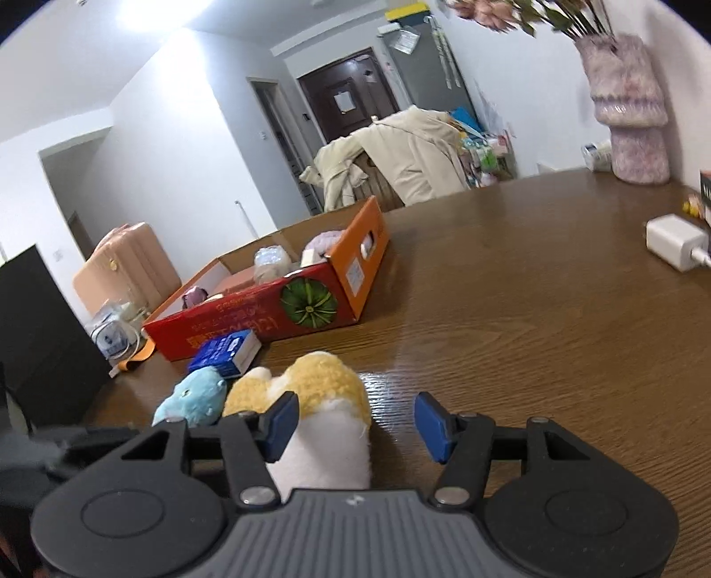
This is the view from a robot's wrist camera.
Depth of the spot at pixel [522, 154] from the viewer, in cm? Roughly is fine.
137cm
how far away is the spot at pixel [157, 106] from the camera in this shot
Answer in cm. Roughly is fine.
224cm
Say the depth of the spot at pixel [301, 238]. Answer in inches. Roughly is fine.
20in
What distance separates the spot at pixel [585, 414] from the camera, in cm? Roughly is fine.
14cm
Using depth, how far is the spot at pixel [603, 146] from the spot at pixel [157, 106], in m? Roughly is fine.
3.48m
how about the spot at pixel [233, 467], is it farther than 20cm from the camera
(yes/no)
No
